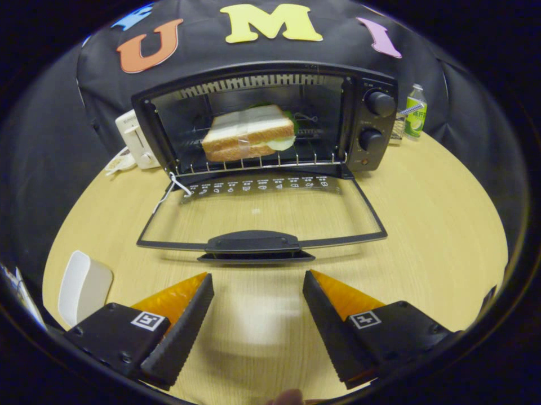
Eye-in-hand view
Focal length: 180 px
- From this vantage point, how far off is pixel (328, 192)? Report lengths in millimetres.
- About 252 millimetres.
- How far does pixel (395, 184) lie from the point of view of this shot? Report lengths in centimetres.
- Its depth is about 25.4 centimetres.
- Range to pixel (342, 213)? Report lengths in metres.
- Estimated at 0.221 metres.
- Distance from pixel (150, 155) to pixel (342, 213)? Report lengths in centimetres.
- About 37.3 centimetres.
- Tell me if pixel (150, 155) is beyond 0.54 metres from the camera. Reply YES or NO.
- NO
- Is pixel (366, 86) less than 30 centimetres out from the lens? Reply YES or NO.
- YES
